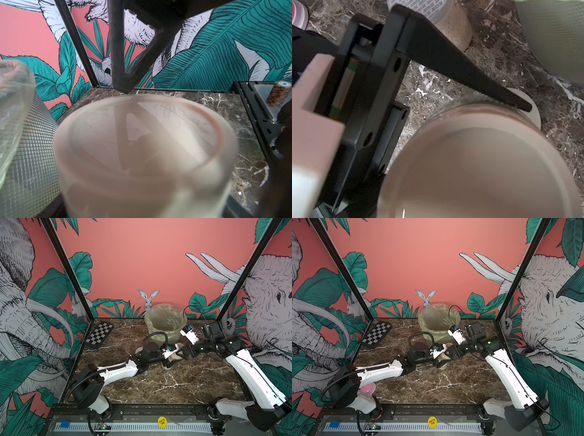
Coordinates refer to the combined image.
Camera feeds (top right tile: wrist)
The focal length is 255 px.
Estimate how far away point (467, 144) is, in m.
0.103
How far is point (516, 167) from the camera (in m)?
0.103
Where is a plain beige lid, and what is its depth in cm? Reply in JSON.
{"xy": [479, 202], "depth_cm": 10.5}
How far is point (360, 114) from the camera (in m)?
0.128
